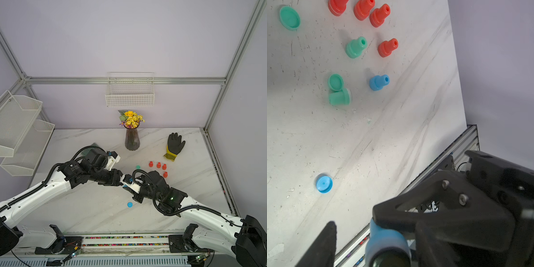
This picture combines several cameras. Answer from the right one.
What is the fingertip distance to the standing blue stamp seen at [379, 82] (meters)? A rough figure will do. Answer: Approximately 0.26m.
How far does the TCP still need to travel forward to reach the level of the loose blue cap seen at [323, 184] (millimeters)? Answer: Approximately 148mm.
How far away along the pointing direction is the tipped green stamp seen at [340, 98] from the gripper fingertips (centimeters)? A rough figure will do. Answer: Approximately 20cm.
